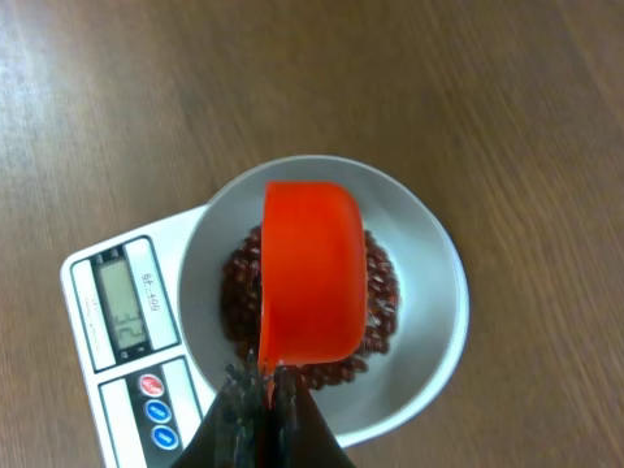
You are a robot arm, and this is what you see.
Work out how far the surface at (463, 228) is from the camera's viewpoint. Give it in inches. Answer in a sentence.
From the lens, the surface at (463, 228) is about 11.0 inches away.
Is the surface at (243, 187) further away from the camera than the surface at (64, 68)? Reply YES or NO.
NO
What depth would a depth sensor at the camera report for the surface at (401, 177) (inches)? Answer in a sentence.
The camera is separated from the surface at (401, 177) by 11.2 inches.
is the surface at (237, 323) further away than 3 inches from cam
Reply YES or NO.
YES
How far from the surface at (64, 68) is the surface at (380, 111) (inches)? Answer in a sentence.
As the crow flies, the surface at (380, 111) to the surface at (64, 68) is 9.0 inches.
Estimate the distance between the camera and the surface at (202, 414). Give it in inches. Answer in a sentence.
Looking through the camera, the surface at (202, 414) is about 8.9 inches away.
Looking at this photo, what's the depth of the surface at (380, 111) (inches)? Answer in a sentence.
The camera is separated from the surface at (380, 111) by 11.6 inches.
